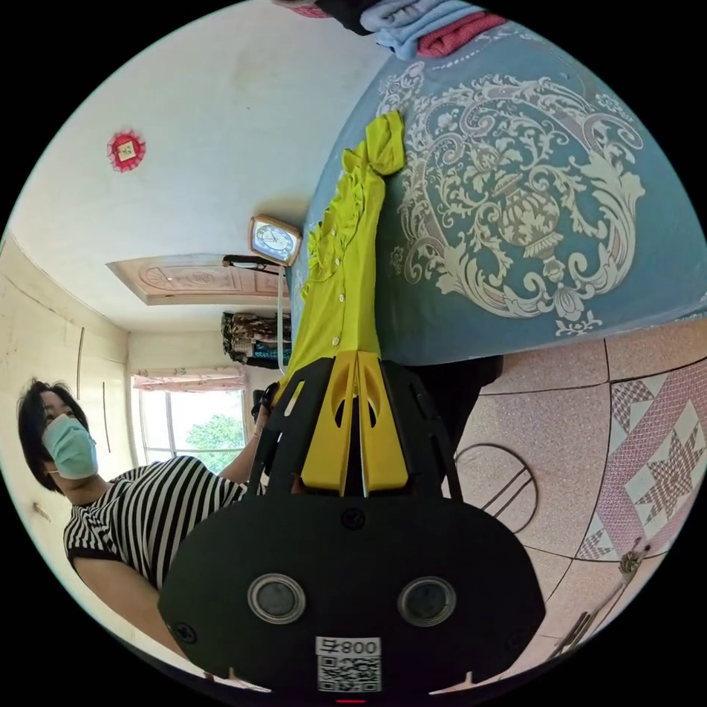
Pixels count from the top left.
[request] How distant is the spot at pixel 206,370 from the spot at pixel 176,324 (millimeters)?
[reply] 863 millimeters
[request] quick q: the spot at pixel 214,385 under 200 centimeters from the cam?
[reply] No
